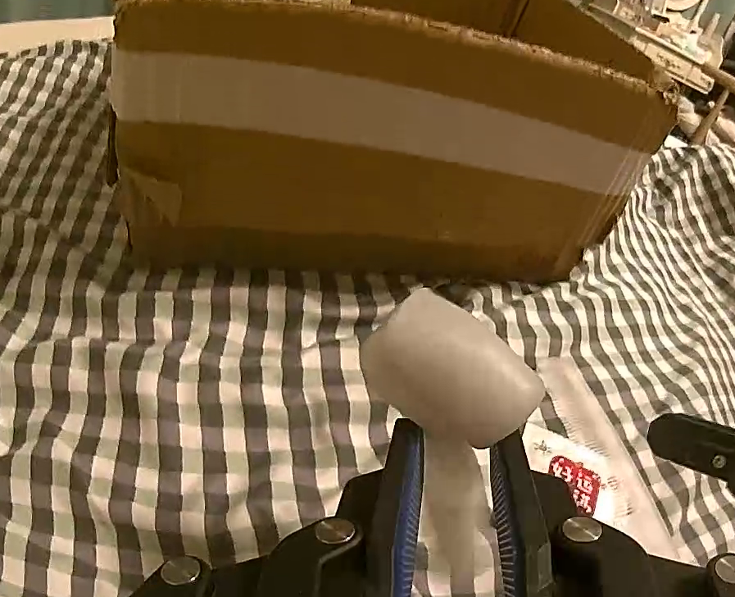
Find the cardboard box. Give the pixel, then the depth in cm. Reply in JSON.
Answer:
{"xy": [383, 131], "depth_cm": 20.2}

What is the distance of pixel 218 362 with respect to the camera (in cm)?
21.7

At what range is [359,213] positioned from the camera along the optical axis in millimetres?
234

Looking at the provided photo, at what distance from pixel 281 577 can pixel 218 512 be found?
12.3cm

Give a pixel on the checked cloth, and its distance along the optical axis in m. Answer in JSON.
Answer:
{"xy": [63, 361], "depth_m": 0.196}

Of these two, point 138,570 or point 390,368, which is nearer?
point 390,368

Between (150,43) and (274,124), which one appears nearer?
(150,43)

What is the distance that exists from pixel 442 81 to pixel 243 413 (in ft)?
0.520

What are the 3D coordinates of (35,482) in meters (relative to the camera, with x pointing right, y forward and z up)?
(-0.133, 0.156, -0.069)

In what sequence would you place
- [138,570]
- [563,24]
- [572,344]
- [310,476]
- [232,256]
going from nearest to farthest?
[138,570]
[310,476]
[232,256]
[572,344]
[563,24]

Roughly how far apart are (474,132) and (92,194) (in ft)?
0.770

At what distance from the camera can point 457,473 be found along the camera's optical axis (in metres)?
0.116

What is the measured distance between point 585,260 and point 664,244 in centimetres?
12.8

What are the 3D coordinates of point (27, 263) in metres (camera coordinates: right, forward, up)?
(-0.186, 0.227, 0.019)

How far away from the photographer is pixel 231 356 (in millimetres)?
222

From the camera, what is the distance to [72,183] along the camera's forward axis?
0.284m

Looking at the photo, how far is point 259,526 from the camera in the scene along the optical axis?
0.172m

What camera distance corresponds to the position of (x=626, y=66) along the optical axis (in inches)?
9.85

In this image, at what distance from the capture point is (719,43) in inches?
70.00
